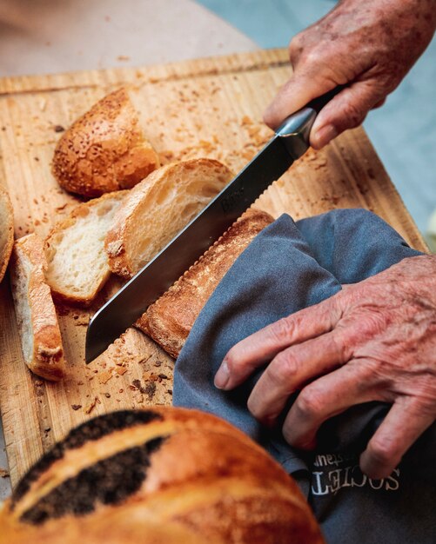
Q: I'd like the distance from the camera to the bread knife near (203, 228). Tell me briefly.
A: Maybe 0.581m.
Q: I'd like the distance from the camera to the spot at (235, 109). Tell me briefly.
A: Maybe 0.727m.
Q: I'd like the distance from the camera to the spot at (260, 265). Tell me briefly.
A: Maybe 0.548m.
Q: I'd like the distance from the camera to the spot at (431, 319). Tell me briefly.
A: Maybe 0.506m.
